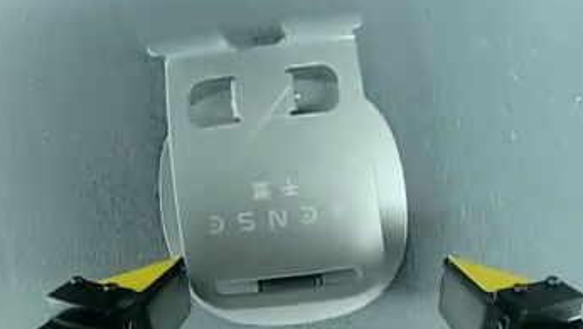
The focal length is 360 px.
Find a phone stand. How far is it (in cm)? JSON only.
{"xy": [280, 215], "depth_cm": 9.9}
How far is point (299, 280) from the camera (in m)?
0.099
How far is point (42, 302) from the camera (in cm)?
11.2
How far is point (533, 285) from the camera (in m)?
0.073
